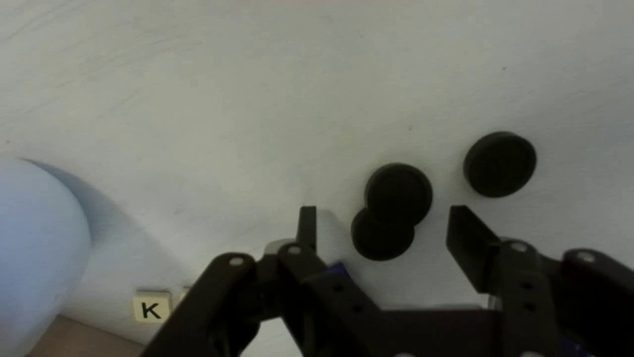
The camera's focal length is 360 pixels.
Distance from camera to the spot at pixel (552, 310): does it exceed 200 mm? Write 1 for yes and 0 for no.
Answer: 0
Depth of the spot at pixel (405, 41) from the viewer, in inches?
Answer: 5.6
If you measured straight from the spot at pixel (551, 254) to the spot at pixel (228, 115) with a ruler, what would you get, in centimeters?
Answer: 18.3
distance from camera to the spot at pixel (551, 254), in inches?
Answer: 7.8
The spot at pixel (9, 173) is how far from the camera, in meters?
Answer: 0.150
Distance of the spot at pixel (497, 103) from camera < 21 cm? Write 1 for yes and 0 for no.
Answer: 1
